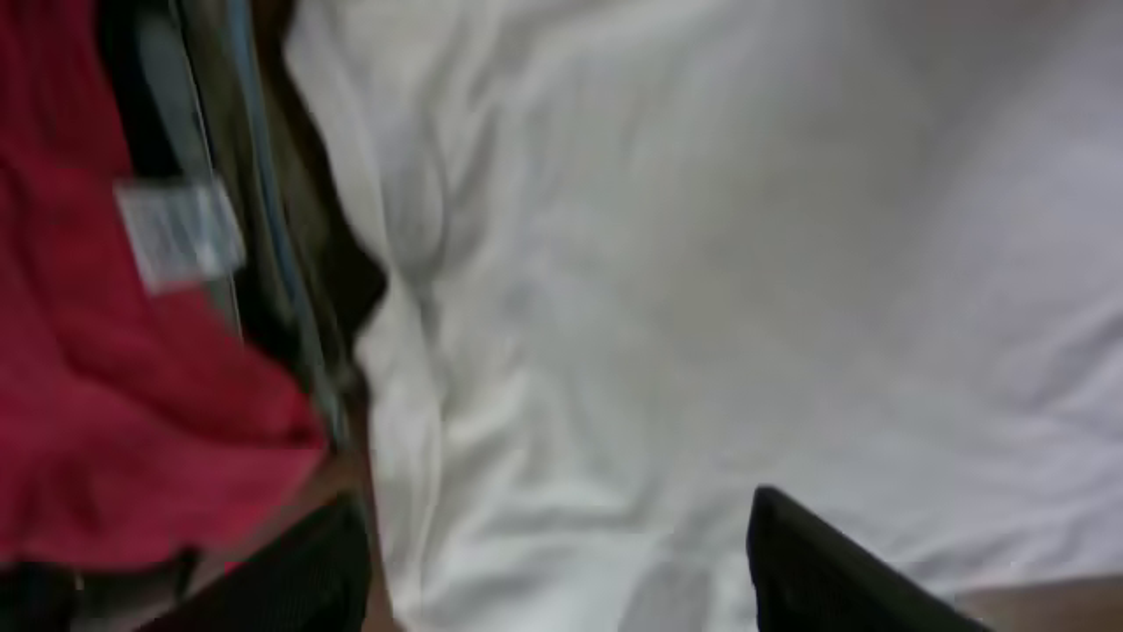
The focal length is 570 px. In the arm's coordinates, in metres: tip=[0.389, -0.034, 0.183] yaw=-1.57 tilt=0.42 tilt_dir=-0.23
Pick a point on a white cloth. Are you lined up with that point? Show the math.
White cloth: pixel (758, 271)
Spot straight below the gripper: (520, 365)
Error right in the image ≈ 0.126 m
Error up in the image ≈ 0.050 m
Image right, in the arm's axes = (cos(yaw), sin(yaw)) = (cos(-1.57), sin(-1.57)) = (0.001, -1.000)
Image up, in the arm's axes = (-sin(yaw), cos(yaw)) = (1.000, 0.001)
Move = error right · image right + error up · image up = 0.126 · (0.001, -1.000) + 0.050 · (1.000, 0.001) = (0.050, -0.126) m
Goal = tip + move = (0.389, -0.034) + (0.050, -0.126) = (0.439, -0.160) m
Distance to move = √(0.050² + (-0.126)²) = 0.136 m
Lined up (within 0.02 m)? 0.136 ≥ 0.02, so no
